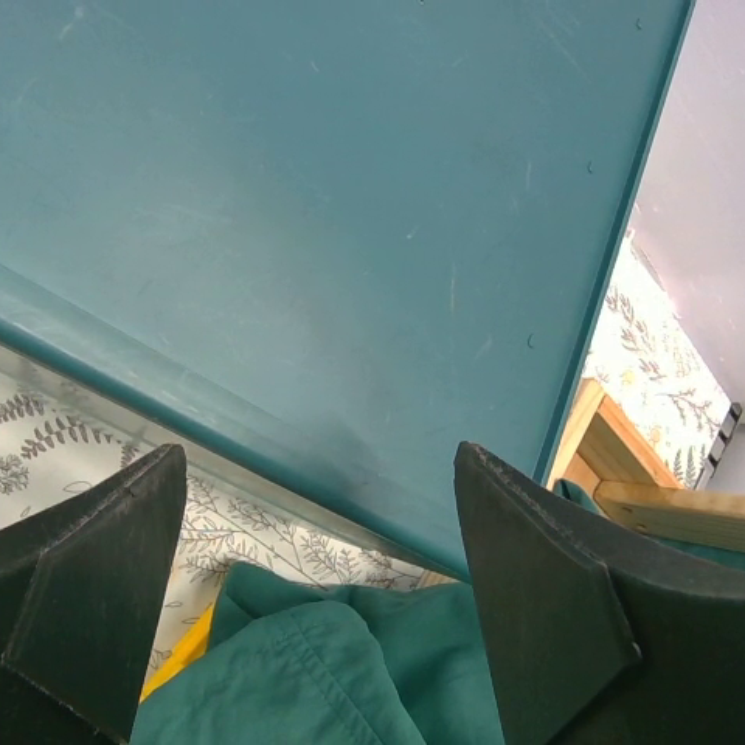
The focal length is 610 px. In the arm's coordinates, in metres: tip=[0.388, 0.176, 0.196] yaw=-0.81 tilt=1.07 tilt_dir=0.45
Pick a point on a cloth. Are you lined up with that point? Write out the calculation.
Cloth: at (343, 666)
Spot straight below the gripper: (283, 456)
Offset right in the picture ≈ 0.059 m
Offset up in the picture ≈ -0.085 m
Picture right, in the arm's axes = (cos(yaw), sin(yaw)) = (cos(-0.81), sin(-0.81)) = (0.689, -0.724)
Picture up, in the arm's axes = (-sin(yaw), cos(yaw)) = (0.724, 0.689)
Move = offset right * picture right + offset up * picture up = 0.059 * (0.689, -0.724) + (-0.085) * (0.724, 0.689) = (-0.021, -0.101) m
New position = tip + move = (0.388, 0.176) + (-0.021, -0.101) = (0.367, 0.075) m
Distance to move = sqrt((-0.021)^2 + (-0.101)^2) = 0.103 m
Lined up (within 0.02 m)? 0.103 >= 0.02, so no
